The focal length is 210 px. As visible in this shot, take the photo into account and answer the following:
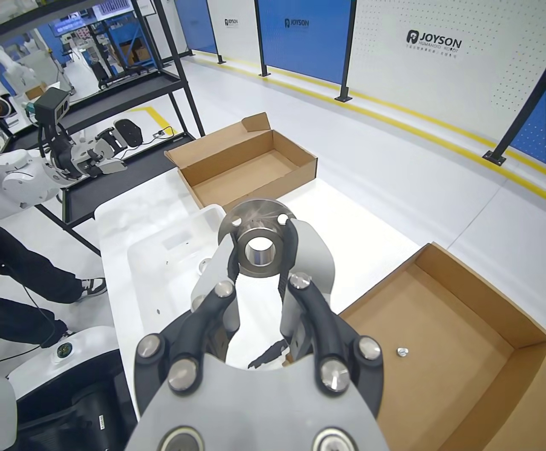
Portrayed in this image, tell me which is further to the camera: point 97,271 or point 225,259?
point 97,271

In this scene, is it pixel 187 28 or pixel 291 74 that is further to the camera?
pixel 187 28

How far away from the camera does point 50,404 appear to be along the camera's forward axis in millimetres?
521

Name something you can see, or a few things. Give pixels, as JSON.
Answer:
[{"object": "shiny metal flange", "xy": [259, 238]}]

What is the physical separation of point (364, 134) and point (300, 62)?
1331mm

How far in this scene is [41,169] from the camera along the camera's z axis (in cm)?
36.4

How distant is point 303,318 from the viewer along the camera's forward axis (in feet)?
0.27

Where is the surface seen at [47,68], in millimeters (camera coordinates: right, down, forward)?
(-2820, -2146, 2406)

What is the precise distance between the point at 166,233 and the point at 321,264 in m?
0.39

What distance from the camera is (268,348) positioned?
13.41 inches

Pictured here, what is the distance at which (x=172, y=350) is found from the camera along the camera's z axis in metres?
0.07

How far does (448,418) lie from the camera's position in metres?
0.25

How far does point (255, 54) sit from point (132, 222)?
3.42m

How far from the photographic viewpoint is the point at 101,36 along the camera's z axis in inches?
105.76

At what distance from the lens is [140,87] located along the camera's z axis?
2.944 feet

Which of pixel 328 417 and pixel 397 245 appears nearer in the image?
pixel 328 417

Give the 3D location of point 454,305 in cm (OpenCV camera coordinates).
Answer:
(32.9, 12.9, 33.0)

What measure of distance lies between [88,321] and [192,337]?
1.42 meters
